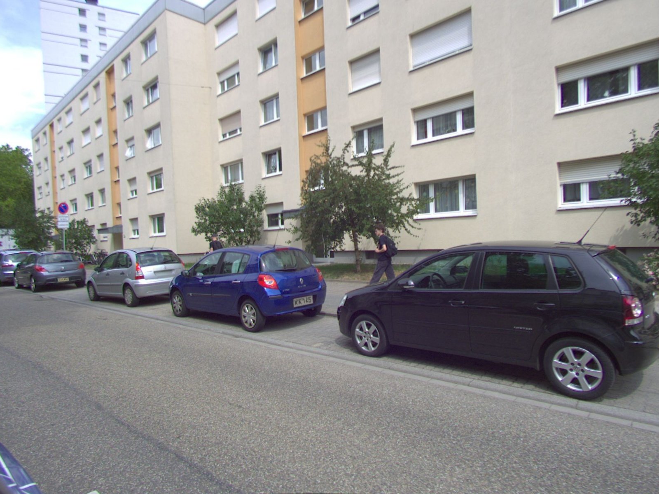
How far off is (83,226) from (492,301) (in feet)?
116

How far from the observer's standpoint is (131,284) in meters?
10.5

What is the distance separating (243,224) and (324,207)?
8.67 m

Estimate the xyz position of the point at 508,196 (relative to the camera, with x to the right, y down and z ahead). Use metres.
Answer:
(5.74, -1.58, 13.35)

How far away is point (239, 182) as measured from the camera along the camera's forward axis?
2419cm

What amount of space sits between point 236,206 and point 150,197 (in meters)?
9.11

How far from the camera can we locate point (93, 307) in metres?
11.1

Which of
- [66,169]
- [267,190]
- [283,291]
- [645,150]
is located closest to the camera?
[283,291]

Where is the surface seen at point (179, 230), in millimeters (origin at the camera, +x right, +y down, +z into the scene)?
(-8994, -968, 24383)

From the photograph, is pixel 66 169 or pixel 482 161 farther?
pixel 66 169

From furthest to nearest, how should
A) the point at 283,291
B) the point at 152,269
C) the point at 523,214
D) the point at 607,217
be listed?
the point at 523,214 → the point at 607,217 → the point at 152,269 → the point at 283,291

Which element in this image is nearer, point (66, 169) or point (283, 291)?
point (283, 291)

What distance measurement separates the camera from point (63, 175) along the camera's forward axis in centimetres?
4094

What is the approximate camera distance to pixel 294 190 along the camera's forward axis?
2049 cm

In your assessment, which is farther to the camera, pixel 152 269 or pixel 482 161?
pixel 482 161

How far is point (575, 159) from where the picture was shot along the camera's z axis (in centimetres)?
1219

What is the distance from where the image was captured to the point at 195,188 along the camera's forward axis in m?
25.2

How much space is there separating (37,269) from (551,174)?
17764mm

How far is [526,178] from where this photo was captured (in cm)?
1296

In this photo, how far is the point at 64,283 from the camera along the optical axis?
15.5 metres

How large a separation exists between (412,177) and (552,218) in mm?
5125

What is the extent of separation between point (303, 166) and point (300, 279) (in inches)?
543

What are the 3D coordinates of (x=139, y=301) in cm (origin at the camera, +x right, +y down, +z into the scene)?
(-495, 136, 1056)
